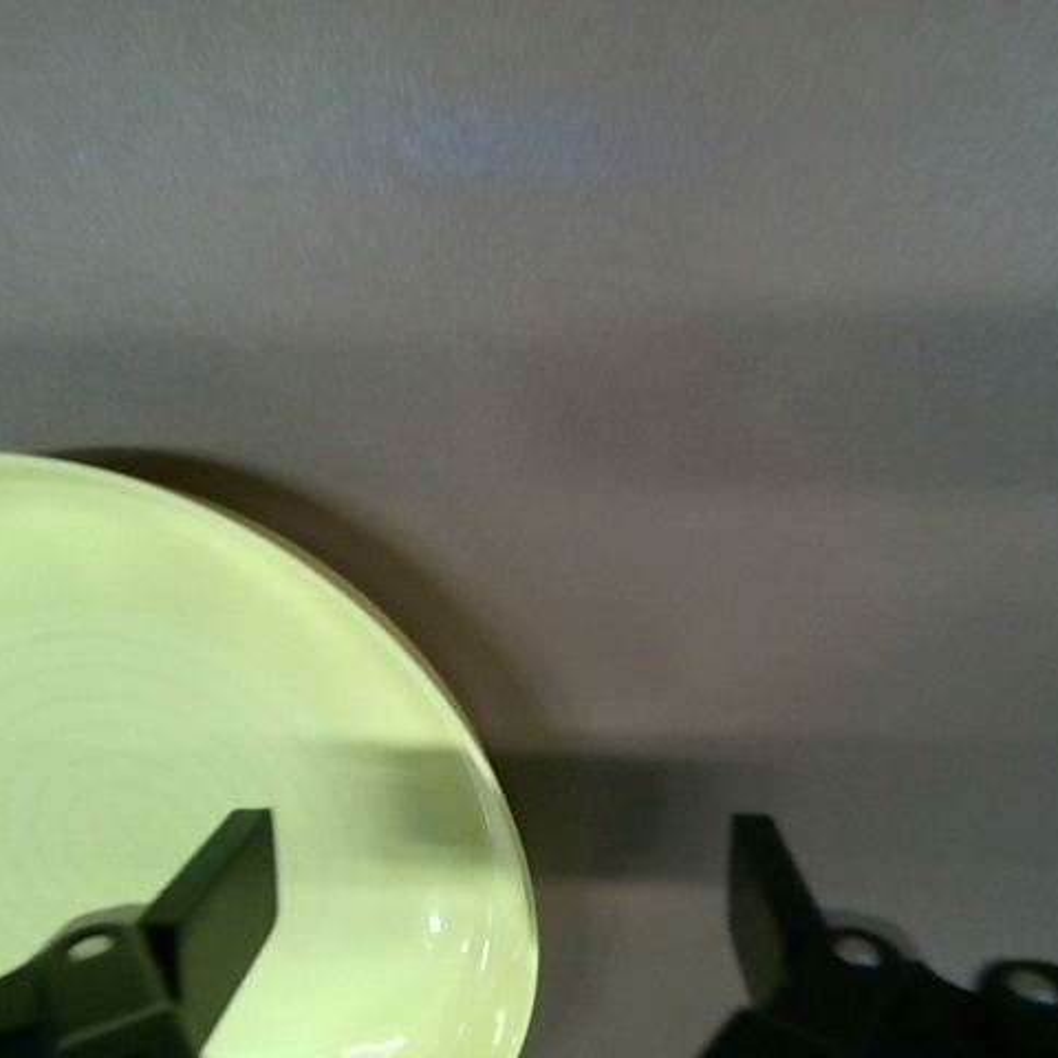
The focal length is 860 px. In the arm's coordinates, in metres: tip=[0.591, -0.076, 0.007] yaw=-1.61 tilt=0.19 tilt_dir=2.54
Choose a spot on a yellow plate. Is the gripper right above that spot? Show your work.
Yellow plate: at (104, 666)
Where the gripper would land: (511, 842)
Error right in the image ≈ -0.079 m
Error up in the image ≈ 0.032 m
Image right, in the arm's axes = (cos(yaw), sin(yaw)) = (cos(-1.61), sin(-1.61)) = (-0.039, -0.999)
Image up, in the arm's axes = (-sin(yaw), cos(yaw)) = (0.999, -0.039)
Move = error right × image right + error up × image up = -0.079 × (-0.039, -0.999) + 0.032 × (0.999, -0.039) = (0.035, 0.078) m
Target = tip + move = (0.591, -0.076) + (0.035, 0.078) = (0.626, 0.002) m
Distance to move = √(0.035² + 0.078²) = 0.085 m
Lined up (within 0.02 m)? 0.085 ≥ 0.02, so no
